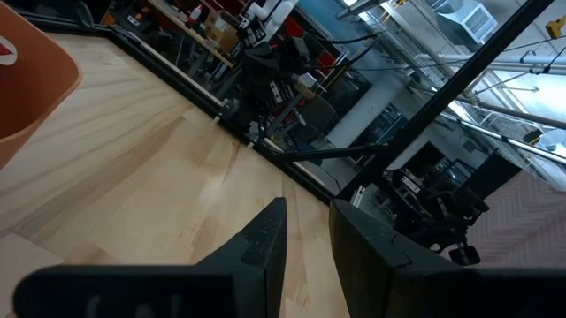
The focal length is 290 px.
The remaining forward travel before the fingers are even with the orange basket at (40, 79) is 137 millimeters.
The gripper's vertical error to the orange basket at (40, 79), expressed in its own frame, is 40 millimeters up.
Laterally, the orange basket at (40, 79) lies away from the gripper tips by 206 millimeters to the left.
